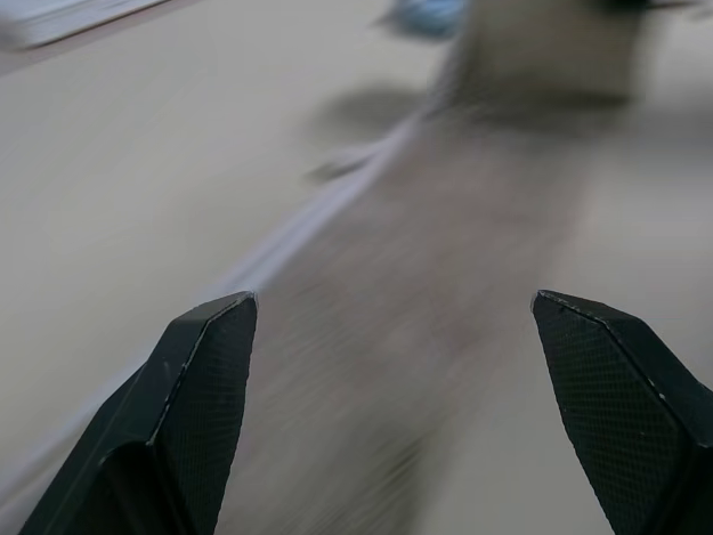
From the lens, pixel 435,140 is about 25.8 centimeters away.
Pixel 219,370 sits 7.7 centimeters from the camera.
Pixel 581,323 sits 8.2 centimeters from the camera.
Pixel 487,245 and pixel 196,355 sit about 15.4 centimeters from each other.
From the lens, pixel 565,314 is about 8.9 centimeters away.
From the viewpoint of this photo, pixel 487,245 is 19.7 centimeters away.
